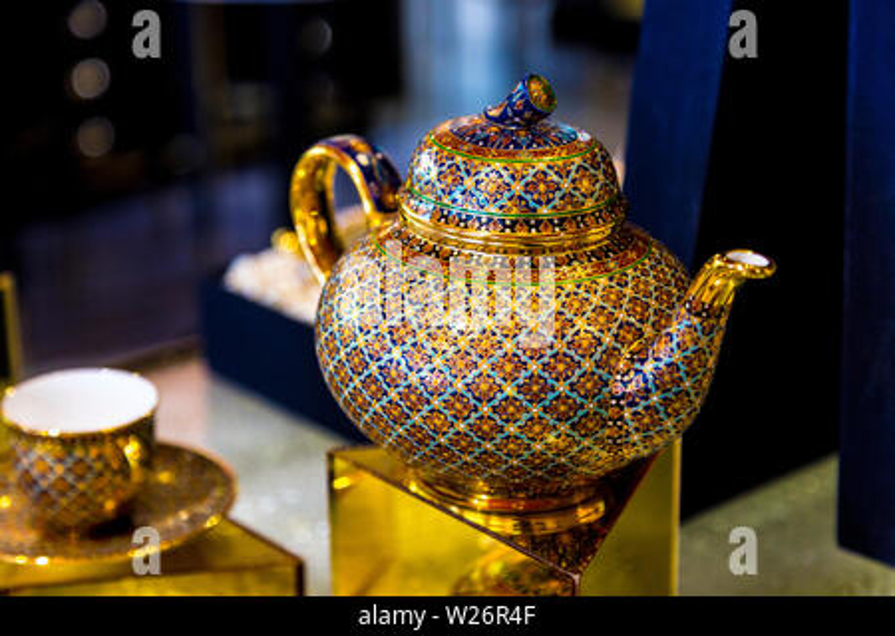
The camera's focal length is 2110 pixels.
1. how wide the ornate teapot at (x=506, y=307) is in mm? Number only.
199
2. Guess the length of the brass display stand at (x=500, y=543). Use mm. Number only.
163
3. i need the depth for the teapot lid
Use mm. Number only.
895
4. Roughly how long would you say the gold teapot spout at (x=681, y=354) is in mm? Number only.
99
